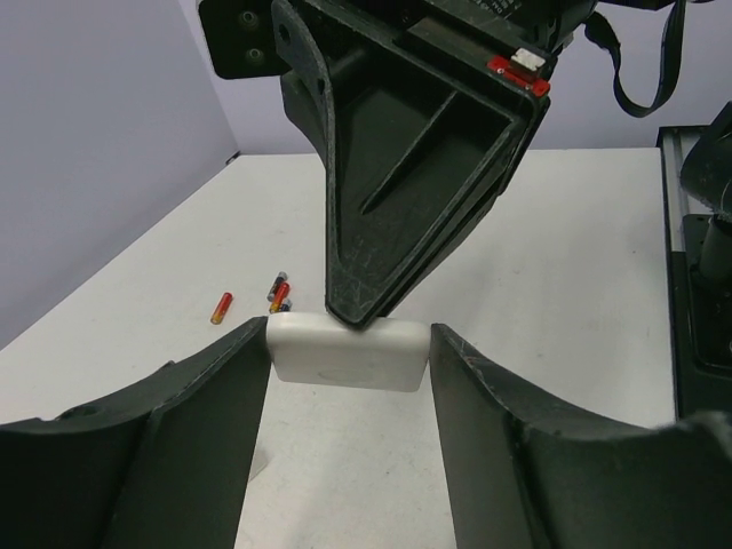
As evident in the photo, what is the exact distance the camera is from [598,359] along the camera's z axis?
0.35 m

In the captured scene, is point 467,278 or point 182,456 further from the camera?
point 467,278

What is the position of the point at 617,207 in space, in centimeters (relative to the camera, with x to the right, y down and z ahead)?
(28.2, -8.0, 49.6)

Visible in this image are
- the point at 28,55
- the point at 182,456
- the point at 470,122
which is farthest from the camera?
the point at 28,55

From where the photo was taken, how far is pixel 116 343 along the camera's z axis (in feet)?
1.65

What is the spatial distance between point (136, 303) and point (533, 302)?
0.46 m

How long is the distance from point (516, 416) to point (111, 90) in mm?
765

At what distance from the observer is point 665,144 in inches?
22.69

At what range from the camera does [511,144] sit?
136 millimetres

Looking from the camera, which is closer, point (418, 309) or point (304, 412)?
point (304, 412)

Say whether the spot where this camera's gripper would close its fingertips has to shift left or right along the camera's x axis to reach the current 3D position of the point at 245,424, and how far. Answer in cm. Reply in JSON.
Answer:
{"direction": "left", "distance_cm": 2.7}

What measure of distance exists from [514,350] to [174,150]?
662 millimetres

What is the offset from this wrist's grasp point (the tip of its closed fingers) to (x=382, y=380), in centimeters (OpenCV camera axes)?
(1.1, 1.5, -0.5)

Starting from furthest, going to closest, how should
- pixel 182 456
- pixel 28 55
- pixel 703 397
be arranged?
1. pixel 28 55
2. pixel 703 397
3. pixel 182 456

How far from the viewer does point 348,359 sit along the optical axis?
13.5 centimetres

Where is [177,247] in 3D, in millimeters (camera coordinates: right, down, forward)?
(-267, -46, 644)

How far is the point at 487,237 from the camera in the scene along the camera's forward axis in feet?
1.66

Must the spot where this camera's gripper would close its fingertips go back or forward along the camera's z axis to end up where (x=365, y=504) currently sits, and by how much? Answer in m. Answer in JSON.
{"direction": "forward", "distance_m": 0.159}

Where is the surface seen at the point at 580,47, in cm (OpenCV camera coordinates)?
(27.3, -29.3, 56.0)

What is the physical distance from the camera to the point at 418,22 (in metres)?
0.15

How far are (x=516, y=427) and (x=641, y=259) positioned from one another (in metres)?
0.44

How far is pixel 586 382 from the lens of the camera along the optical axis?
34.3 cm

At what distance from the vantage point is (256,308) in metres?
0.50

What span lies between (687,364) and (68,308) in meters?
0.68

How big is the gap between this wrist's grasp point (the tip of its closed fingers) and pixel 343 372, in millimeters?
14

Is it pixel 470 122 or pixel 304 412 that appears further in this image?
pixel 304 412

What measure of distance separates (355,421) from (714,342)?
280mm
